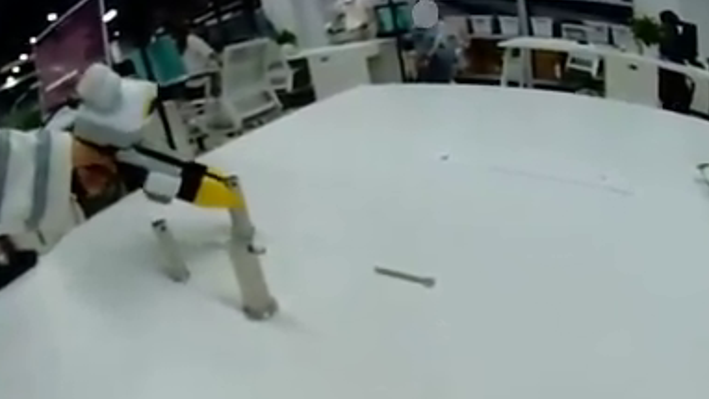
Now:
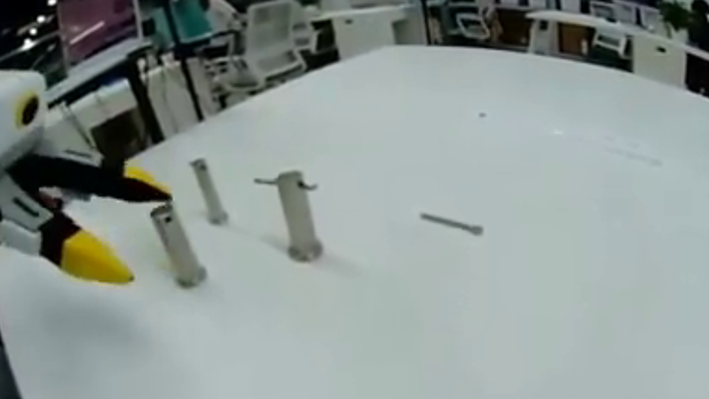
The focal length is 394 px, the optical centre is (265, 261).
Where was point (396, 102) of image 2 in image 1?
[361, 147]
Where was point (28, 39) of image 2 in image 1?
[11, 78]
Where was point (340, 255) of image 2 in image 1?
[295, 312]
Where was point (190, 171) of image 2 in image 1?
[151, 231]
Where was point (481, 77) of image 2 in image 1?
[448, 114]
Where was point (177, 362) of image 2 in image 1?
out of view
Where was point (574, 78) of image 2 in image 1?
[544, 109]
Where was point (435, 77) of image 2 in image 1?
[402, 117]
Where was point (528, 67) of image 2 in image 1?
[497, 101]
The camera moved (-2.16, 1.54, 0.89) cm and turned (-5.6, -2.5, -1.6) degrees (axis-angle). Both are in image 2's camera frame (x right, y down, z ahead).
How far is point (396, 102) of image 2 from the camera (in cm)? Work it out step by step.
Match in image 1: (361, 147)
Lens distortion: too large to triangulate
Depth: about 55.3 cm
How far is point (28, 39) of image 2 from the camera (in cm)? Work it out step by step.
Match in image 1: (11, 78)
Lens distortion: too large to triangulate
Depth: about 410.6 cm
